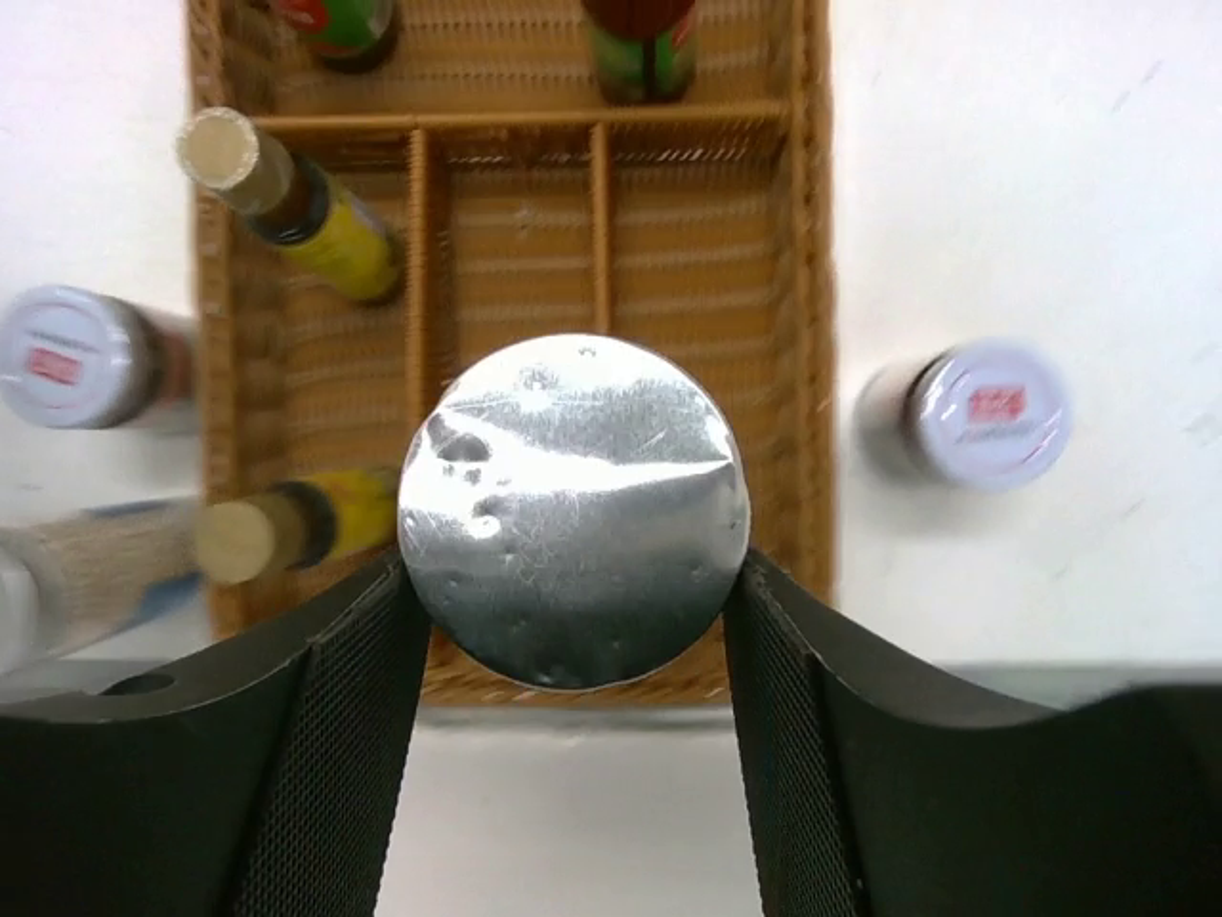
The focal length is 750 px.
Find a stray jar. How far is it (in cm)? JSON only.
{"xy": [978, 419], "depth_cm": 30.3}
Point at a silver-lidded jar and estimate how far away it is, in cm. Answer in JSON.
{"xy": [575, 507], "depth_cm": 11.8}
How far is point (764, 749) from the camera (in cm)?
10.3
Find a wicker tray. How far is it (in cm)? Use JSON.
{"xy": [548, 211], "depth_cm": 39.3}
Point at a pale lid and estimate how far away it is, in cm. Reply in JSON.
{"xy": [226, 153], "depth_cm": 24.5}
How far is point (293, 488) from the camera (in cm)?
28.1
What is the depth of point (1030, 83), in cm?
38.5
